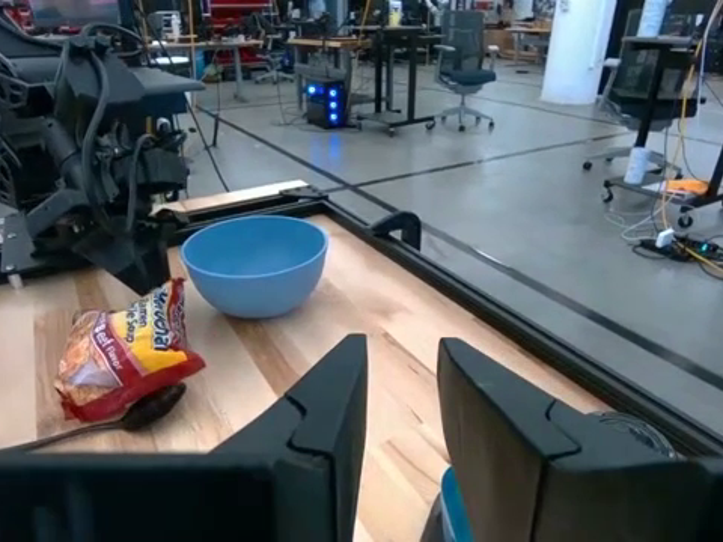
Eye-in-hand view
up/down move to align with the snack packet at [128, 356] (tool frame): Down 5.2 inches
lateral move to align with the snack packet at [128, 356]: Left 7.2 inches
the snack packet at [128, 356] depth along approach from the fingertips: 8.9 inches
